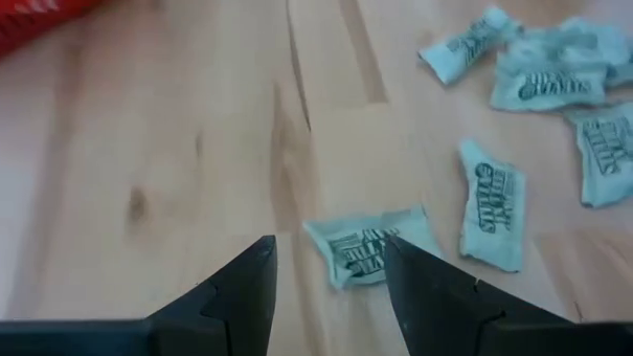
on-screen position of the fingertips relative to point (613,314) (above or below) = above
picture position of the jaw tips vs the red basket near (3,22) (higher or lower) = lower
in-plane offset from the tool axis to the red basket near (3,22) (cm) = left 16.9, up 7.9
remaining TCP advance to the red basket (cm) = 10.1
